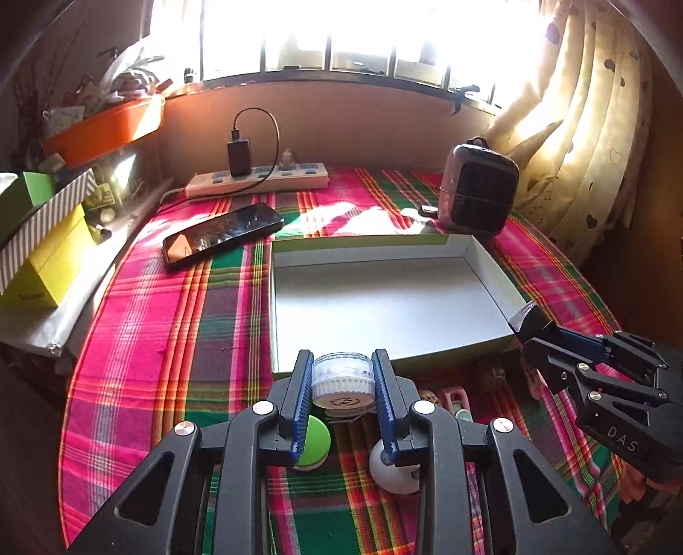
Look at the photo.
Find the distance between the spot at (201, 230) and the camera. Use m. 0.307 metres.
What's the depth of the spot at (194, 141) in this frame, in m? Approximately 0.456 metres.
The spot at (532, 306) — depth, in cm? It's about 14.6 centimetres away.
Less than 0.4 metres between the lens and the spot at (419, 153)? no
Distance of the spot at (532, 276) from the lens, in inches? It's roughly 12.4 inches from the lens.
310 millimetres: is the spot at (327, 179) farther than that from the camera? yes
